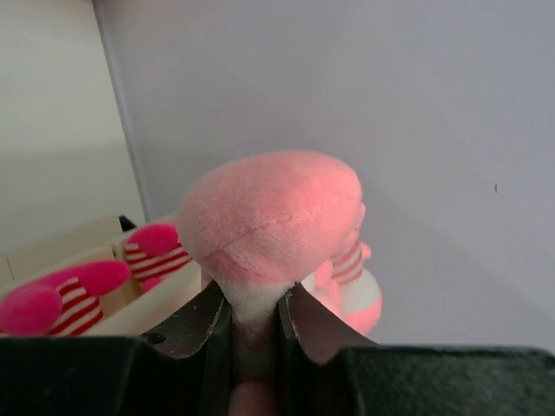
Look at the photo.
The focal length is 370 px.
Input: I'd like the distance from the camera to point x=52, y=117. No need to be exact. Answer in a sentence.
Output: The distance from the camera to point x=52, y=117 is 65 cm.
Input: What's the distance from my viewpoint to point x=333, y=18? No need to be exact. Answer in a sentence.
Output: The camera sees point x=333, y=18 at a depth of 66 cm.
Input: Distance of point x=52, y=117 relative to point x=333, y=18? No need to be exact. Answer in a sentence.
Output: A string stretched from point x=333, y=18 to point x=52, y=117 would measure 53 cm.
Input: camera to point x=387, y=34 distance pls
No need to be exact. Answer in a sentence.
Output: Point x=387, y=34 sits 64 cm from the camera.
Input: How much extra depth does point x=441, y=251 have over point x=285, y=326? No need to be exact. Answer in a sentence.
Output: Seen from the camera, point x=441, y=251 lies further off than point x=285, y=326 by about 60 cm.
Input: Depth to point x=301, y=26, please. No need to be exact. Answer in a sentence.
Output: Point x=301, y=26 has a depth from the camera of 68 cm.
